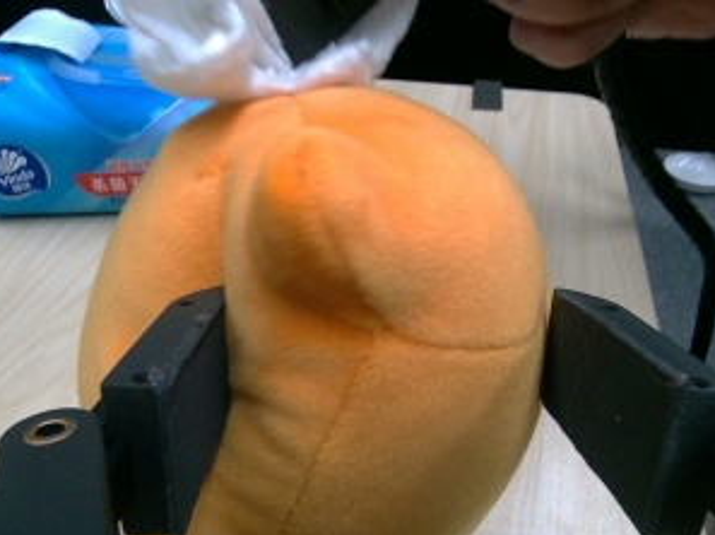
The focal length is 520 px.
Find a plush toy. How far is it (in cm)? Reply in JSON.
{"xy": [323, 201], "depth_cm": 7.2}
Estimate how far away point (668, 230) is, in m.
1.29
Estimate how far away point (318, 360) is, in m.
0.08
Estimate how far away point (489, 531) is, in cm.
16.0
